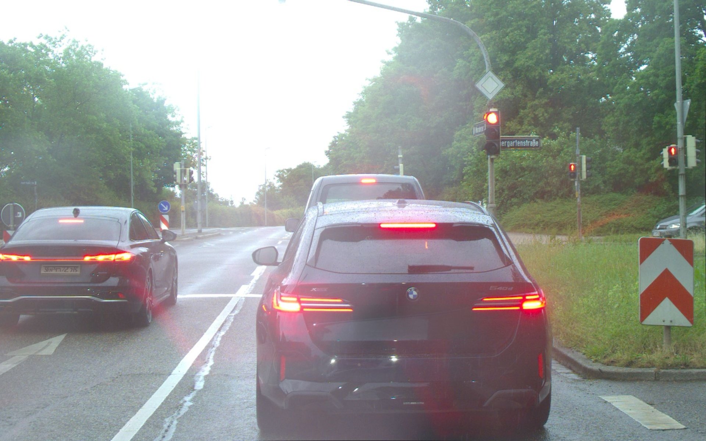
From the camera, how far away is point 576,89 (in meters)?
61.8

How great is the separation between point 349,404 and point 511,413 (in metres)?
0.93

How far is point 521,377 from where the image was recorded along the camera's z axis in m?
7.31

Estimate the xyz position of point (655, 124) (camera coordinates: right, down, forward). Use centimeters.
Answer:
(1260, -377, 5211)

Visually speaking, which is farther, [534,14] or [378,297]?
[534,14]

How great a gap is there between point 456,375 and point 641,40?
51215 mm

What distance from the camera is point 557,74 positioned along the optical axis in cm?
6082

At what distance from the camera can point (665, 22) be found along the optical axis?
184 ft

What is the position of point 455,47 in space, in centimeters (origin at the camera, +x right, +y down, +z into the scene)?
(570, -916, 6874)

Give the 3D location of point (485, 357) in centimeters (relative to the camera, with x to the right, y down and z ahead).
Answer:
(78, 82, 734)

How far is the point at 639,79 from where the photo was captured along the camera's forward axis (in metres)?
52.9

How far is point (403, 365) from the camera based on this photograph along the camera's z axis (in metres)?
7.29

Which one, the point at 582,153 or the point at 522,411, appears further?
the point at 582,153

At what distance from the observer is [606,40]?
62886mm

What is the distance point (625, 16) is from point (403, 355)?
6108 cm

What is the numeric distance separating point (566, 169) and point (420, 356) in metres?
46.8

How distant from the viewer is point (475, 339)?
7.28 m

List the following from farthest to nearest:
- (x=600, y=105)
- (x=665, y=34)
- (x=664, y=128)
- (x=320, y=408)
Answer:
1. (x=600, y=105)
2. (x=665, y=34)
3. (x=664, y=128)
4. (x=320, y=408)

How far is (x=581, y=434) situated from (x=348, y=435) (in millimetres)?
1603

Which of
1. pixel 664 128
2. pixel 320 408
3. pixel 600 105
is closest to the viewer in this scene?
pixel 320 408

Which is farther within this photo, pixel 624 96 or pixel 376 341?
pixel 624 96

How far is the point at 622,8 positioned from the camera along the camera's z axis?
210 ft

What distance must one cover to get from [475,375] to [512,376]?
21 centimetres
